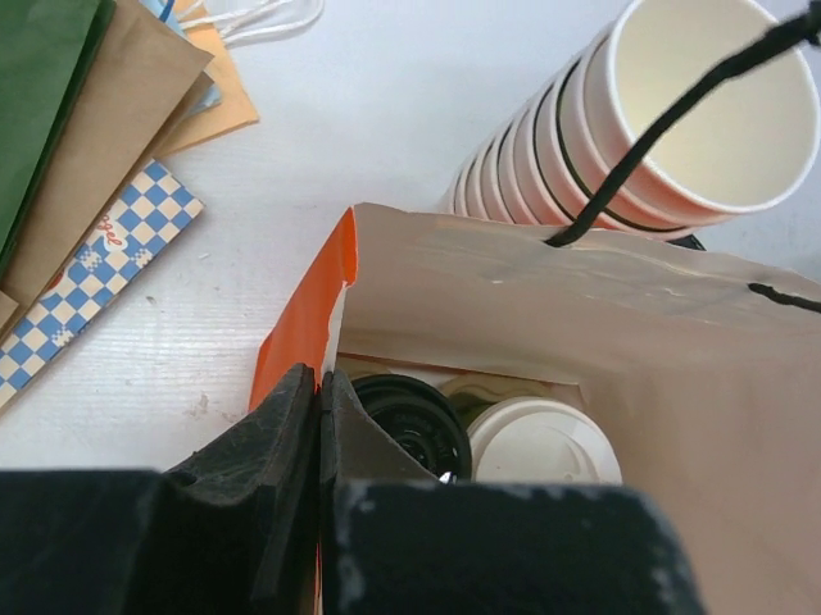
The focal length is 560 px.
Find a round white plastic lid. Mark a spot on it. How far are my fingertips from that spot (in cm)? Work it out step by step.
Where the fingertips would meet: at (320, 377), depth: about 14.9 cm
Round white plastic lid: at (540, 442), depth: about 28.1 cm
Ahead = object depth - fingertip depth = 28.1 - 14.9 = 13.2 cm
Right of the fingertips: about 10.7 cm
Down from the fingertips: about 4.9 cm
Straight-line distance = sqrt(ahead^2 + right^2 + down^2) = sqrt(13.2^2 + 10.7^2 + 4.9^2) = 17.7 cm
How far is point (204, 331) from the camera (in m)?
0.384
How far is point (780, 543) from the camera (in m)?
0.218
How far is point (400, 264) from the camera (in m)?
0.183
